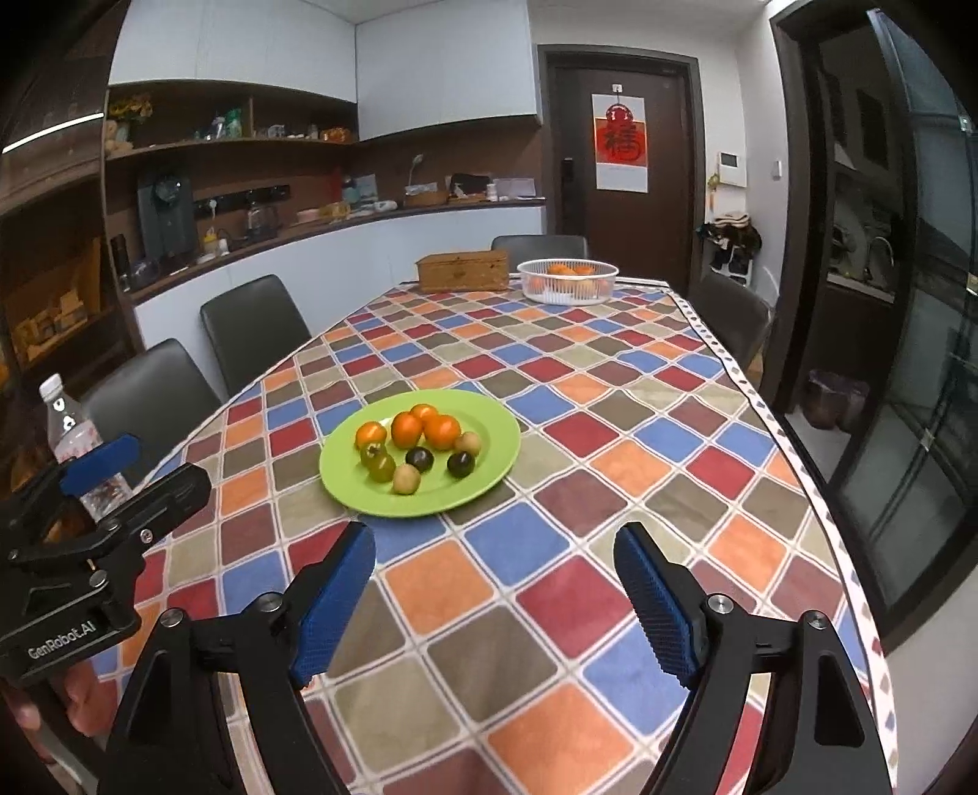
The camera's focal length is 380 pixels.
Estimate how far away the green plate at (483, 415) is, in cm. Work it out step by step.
Physical span ≈ 21.5 cm
Opposite edges: (321, 476), (518, 430)
Span in pixels = √((518 − 321)² + (476 − 430)²) = 202 px
Depth = focal length × physical span ÷ span in pixels = 380 × 21.5 ÷ 202 = 40.4 cm
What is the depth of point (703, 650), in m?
0.061
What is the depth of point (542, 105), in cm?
150.8
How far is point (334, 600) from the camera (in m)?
0.084
